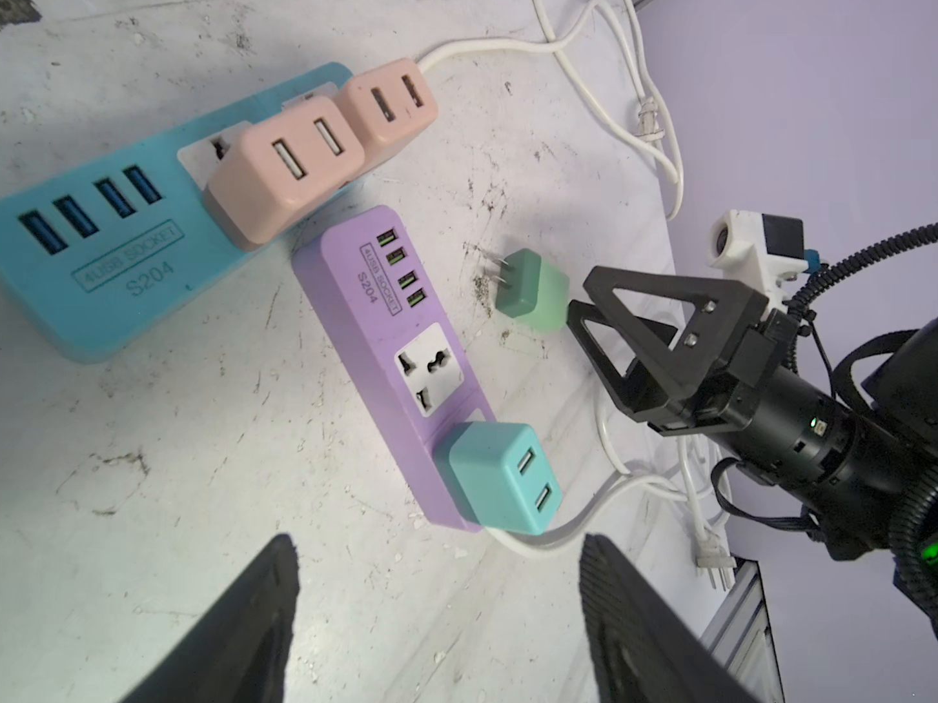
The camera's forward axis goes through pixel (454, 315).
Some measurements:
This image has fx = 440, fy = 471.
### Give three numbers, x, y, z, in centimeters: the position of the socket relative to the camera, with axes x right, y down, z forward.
(-0.8, 2.6, 22.3)

